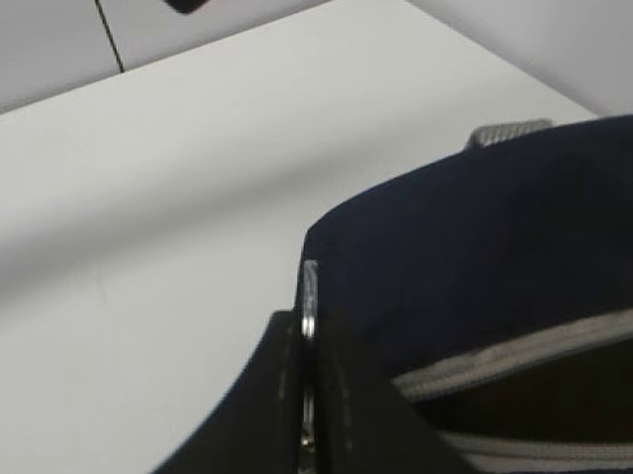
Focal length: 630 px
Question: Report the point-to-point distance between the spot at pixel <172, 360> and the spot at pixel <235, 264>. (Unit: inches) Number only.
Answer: 3.5

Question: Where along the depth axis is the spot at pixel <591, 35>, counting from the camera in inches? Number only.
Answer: 21.1

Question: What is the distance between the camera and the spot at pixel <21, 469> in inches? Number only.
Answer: 15.0

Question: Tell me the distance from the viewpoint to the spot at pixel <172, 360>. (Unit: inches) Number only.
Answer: 16.6

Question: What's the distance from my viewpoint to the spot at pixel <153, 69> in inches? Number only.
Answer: 29.2

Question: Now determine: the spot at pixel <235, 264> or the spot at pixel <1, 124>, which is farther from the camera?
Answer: spot at pixel <1, 124>

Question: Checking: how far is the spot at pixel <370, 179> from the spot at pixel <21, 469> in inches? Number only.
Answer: 12.9

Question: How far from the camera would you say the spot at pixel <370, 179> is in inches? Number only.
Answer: 21.0

